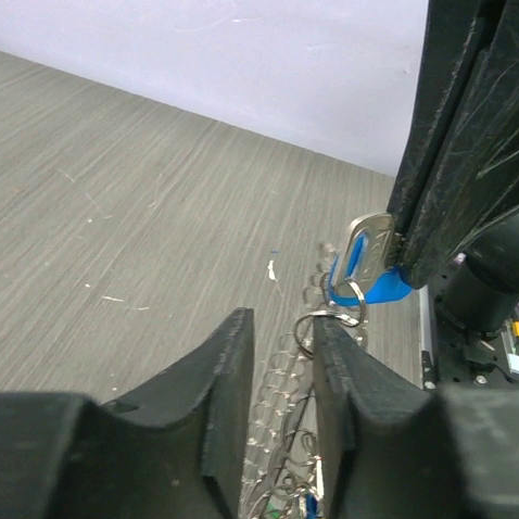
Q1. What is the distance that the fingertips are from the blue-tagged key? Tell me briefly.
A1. Around 3.3 cm to the blue-tagged key.

